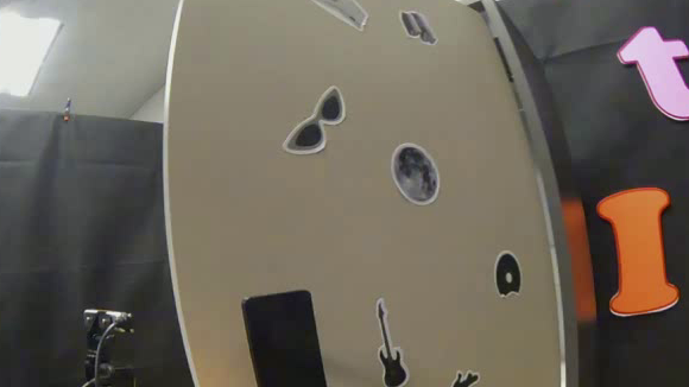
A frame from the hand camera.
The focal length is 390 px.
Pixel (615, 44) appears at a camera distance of 627 mm.
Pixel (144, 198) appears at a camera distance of 1106 mm.
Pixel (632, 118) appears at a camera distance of 589 mm.
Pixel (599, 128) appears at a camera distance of 632 mm.
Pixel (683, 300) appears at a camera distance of 473 mm.
